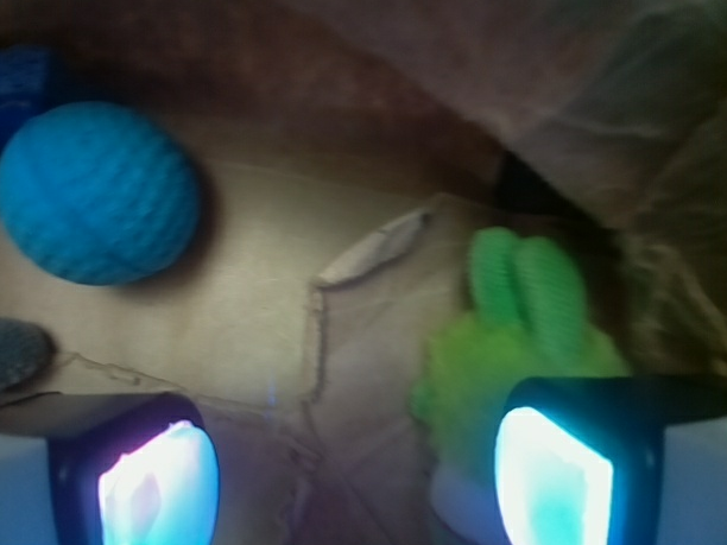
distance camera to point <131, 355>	9.9 cm
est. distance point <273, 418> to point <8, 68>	10.8 cm
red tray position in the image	not in frame
